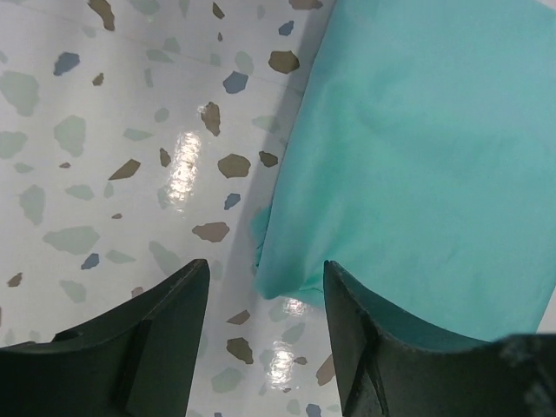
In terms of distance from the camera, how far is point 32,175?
17.9 centimetres

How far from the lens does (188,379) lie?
114 millimetres

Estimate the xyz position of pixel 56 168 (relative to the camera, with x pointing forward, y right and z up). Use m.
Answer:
(0.182, -0.123, 0.023)

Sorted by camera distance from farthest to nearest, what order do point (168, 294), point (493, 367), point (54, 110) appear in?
1. point (54, 110)
2. point (168, 294)
3. point (493, 367)

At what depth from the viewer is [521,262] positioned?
22.6cm

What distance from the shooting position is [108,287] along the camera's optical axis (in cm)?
18.9

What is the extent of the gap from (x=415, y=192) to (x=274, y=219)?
0.092 metres

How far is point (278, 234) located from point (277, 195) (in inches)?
0.87

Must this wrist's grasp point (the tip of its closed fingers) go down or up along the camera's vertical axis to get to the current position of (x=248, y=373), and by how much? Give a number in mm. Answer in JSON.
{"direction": "down", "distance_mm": 74}

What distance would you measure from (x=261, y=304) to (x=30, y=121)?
0.163 metres

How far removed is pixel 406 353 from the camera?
0.177ft

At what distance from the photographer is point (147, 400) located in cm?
8.0

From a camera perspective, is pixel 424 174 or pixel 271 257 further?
pixel 424 174

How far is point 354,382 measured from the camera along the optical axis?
88mm

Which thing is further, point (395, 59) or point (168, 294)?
point (395, 59)

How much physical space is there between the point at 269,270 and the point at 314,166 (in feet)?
0.205

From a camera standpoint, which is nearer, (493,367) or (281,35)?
(493,367)

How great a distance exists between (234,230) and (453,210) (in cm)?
14.0

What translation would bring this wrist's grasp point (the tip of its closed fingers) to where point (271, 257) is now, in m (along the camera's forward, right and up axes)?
(0.035, 0.002, -0.001)

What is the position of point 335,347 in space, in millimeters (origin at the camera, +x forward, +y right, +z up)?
(117, 18, -47)

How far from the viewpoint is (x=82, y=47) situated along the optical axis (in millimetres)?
183

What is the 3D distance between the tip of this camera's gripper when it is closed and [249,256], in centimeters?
5.8

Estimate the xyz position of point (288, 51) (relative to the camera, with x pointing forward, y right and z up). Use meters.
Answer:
(0.206, 0.003, 0.098)

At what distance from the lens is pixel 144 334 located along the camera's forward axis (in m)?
0.078

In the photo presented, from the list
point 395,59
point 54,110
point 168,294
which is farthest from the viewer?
point 395,59

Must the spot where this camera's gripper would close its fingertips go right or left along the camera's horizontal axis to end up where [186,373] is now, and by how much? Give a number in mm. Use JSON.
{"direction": "left", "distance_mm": 24}

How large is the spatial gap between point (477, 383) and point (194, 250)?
0.572 ft
